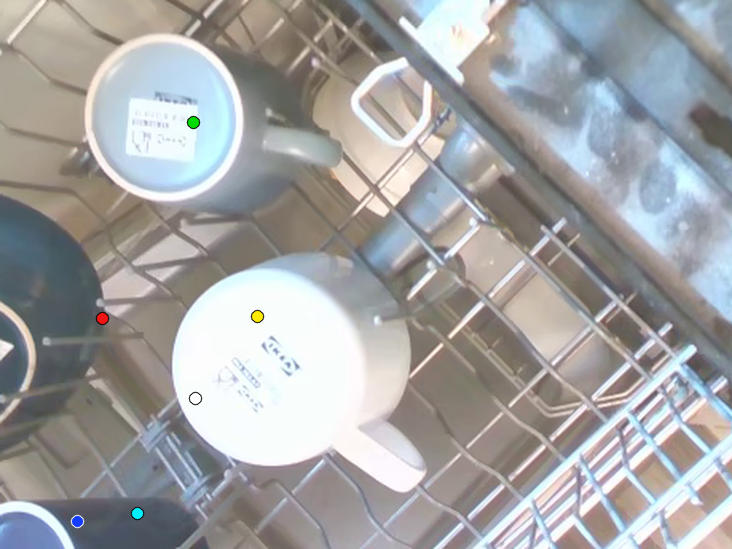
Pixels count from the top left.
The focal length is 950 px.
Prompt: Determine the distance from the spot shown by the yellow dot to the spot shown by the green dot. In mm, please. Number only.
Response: 99

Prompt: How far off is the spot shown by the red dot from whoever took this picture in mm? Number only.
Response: 569

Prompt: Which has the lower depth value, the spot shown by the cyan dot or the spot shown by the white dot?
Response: spot shown by the white dot

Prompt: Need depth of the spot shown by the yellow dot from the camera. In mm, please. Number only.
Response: 433

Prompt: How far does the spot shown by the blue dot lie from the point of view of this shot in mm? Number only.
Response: 470

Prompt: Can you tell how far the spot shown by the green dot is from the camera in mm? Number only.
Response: 459

